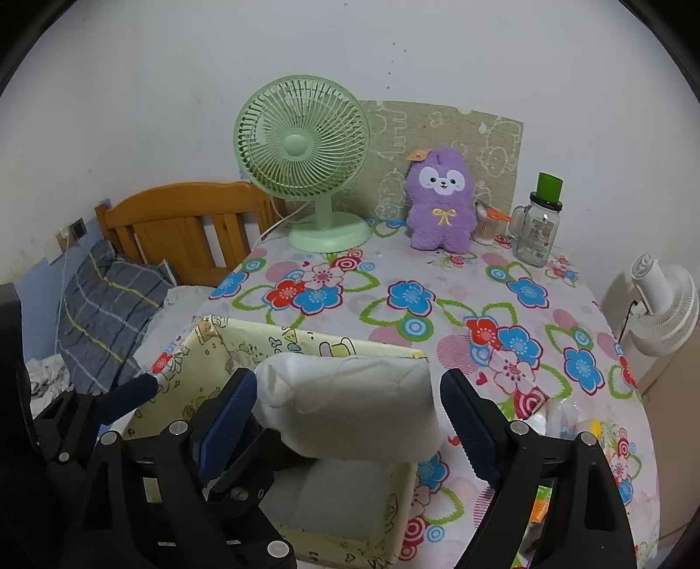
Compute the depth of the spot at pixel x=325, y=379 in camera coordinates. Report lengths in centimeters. 11.9 cm
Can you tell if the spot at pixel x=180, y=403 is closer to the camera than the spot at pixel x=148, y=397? no
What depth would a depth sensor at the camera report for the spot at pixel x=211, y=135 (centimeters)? 54.8 cm
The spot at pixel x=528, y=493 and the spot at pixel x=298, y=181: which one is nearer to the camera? the spot at pixel x=528, y=493
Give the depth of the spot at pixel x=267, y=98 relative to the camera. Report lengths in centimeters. 30.5 cm
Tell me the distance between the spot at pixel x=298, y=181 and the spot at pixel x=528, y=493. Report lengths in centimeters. 43.6 cm
